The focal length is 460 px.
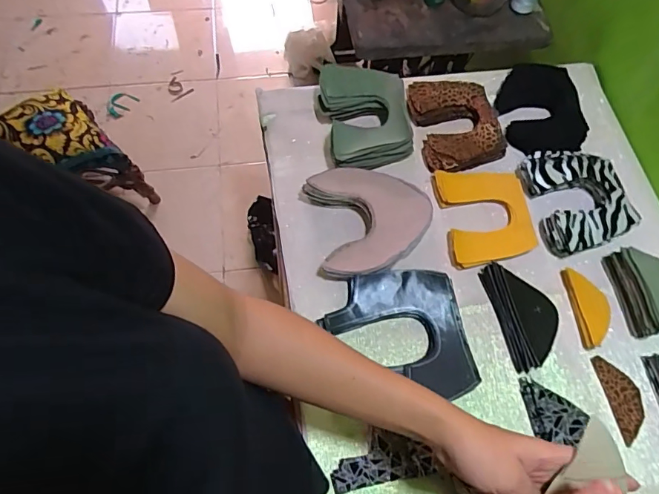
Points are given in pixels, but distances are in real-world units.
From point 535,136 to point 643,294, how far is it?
0.31 metres

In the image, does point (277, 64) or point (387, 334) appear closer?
point (387, 334)

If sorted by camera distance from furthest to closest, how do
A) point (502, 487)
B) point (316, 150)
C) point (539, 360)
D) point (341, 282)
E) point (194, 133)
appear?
point (194, 133), point (316, 150), point (341, 282), point (539, 360), point (502, 487)

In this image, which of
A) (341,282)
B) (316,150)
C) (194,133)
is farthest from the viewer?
(194,133)

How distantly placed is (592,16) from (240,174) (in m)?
1.15

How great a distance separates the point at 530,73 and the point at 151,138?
1.39 m

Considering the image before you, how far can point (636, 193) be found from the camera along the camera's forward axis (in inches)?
30.49

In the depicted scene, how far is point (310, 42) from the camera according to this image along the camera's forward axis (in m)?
1.71

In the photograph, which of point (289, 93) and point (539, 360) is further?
point (289, 93)

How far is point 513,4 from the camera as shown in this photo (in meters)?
0.91

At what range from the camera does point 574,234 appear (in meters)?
0.65

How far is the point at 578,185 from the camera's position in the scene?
0.72 metres

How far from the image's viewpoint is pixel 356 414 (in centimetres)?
39.8

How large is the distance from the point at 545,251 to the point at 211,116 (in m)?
1.41

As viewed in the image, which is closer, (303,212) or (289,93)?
(303,212)

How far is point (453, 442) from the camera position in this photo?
1.217 feet

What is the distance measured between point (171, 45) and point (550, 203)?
5.893 feet

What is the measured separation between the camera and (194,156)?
1.70m

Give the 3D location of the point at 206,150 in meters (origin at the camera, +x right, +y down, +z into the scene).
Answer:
(-0.452, -0.357, 1.702)

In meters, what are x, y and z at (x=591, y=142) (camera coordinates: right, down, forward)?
(0.440, -0.177, 0.778)

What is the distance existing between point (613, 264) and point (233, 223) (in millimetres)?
1165

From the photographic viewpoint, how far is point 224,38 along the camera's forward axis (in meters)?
2.02

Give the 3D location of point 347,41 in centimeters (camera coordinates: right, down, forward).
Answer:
(6.4, -72.9, 163.7)
